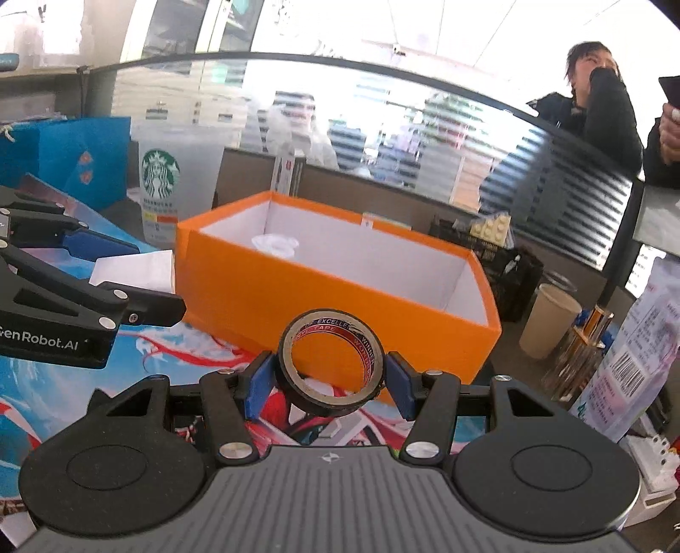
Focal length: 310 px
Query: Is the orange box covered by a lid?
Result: No, the orange box is open at the top.
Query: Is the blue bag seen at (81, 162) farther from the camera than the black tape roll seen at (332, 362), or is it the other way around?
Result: The blue bag
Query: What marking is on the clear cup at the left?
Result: A round green Starbucks logo.
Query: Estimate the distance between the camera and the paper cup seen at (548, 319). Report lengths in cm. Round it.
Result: 36 cm
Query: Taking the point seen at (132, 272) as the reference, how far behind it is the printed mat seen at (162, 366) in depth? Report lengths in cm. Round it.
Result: 9 cm
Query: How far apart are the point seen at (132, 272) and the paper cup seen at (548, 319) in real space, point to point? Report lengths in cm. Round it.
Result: 46 cm
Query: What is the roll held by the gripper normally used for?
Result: It is tape, normally used for sticking or sealing things.
